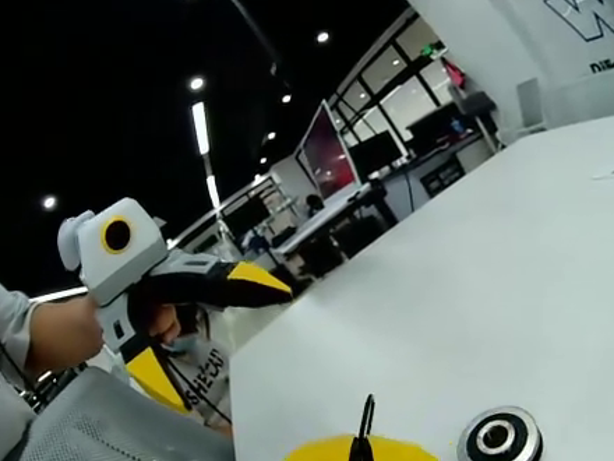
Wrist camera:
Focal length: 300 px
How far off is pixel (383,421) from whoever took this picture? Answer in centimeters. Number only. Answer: 17
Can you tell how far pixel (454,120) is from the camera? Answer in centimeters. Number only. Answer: 230
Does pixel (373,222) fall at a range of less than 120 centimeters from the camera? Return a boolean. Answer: False
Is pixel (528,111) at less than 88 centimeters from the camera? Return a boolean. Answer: False
